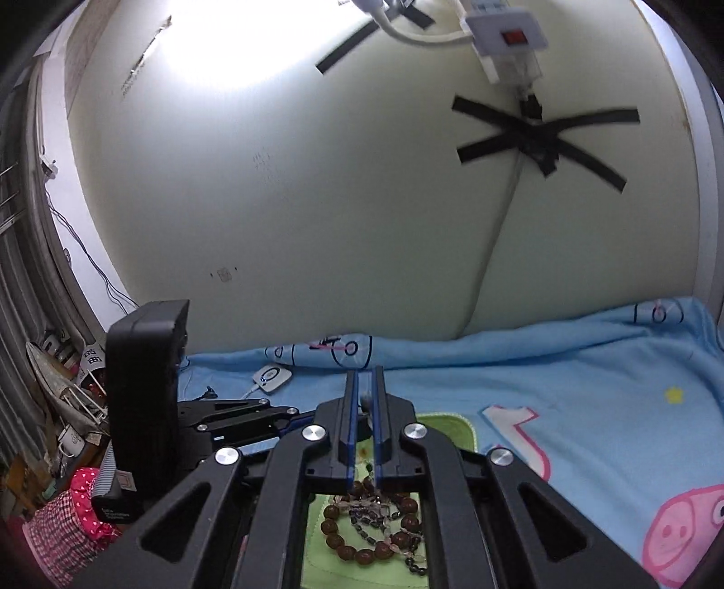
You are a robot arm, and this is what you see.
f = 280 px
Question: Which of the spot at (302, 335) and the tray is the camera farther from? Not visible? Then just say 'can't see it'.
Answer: It's the spot at (302, 335).

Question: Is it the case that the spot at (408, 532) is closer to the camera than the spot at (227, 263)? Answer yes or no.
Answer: yes

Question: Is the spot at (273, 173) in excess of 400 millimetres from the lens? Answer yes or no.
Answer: no

